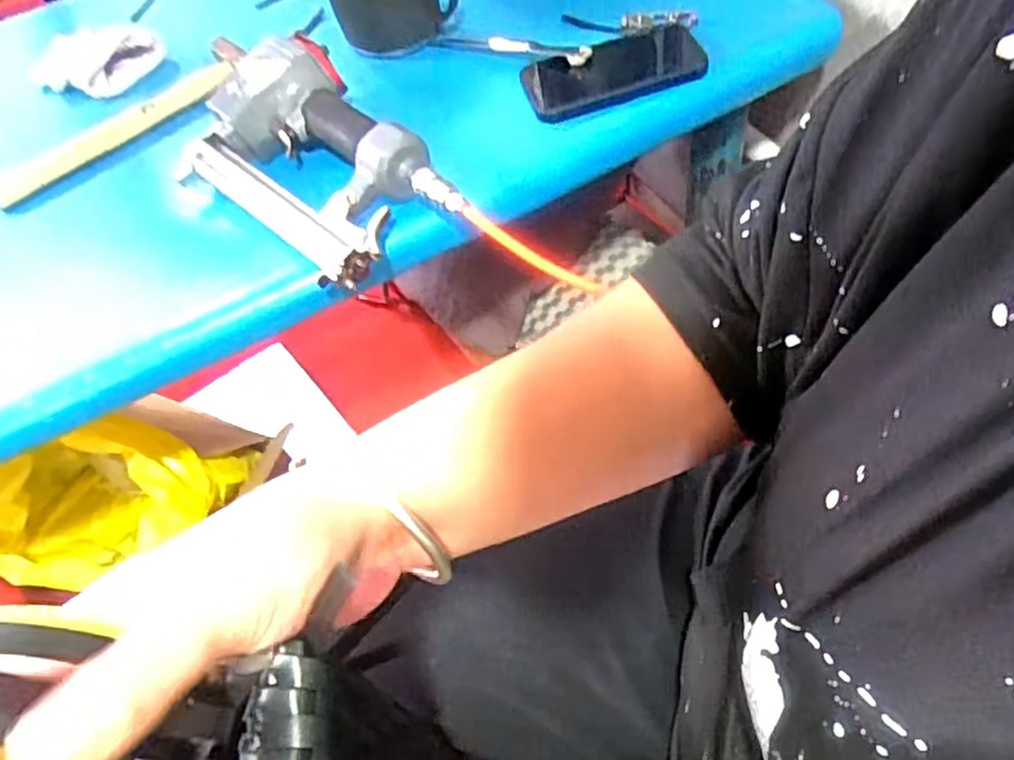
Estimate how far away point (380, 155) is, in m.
0.553
